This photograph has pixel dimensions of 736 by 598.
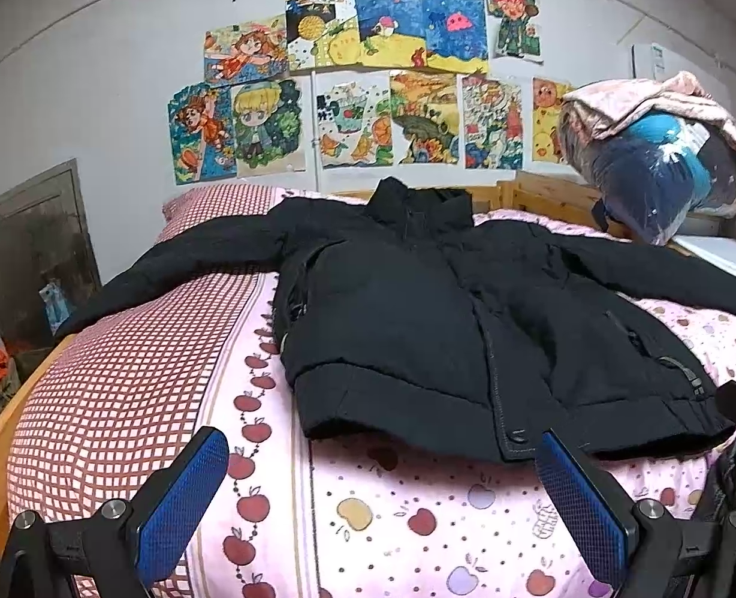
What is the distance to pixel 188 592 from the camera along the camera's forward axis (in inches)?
5.68

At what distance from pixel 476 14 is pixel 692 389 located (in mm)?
1426

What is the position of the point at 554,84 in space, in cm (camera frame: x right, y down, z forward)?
(74.2, -89.0, 119.3)

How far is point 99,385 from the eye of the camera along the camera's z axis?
0.271 meters

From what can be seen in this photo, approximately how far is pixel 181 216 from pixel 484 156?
1.103 m

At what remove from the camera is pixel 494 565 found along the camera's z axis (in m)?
0.178

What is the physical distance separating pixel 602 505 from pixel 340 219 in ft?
2.029

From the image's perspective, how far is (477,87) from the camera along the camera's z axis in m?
1.183

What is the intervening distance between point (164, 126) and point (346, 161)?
2.280 ft

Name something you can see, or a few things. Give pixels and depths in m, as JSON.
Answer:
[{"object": "pink apple-print bed", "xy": [425, 537], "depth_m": 0.190}]

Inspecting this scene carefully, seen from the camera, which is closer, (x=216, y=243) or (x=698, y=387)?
(x=698, y=387)

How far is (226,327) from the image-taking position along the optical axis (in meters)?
0.351

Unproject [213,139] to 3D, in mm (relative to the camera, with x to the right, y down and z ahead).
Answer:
(-548, -569, 1149)

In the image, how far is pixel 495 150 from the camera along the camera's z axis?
129.4 centimetres

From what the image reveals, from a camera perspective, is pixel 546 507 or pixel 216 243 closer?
pixel 546 507

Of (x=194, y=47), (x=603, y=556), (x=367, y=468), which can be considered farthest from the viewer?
(x=194, y=47)

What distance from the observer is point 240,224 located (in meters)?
0.594

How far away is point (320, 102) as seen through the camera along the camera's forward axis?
1.153 metres
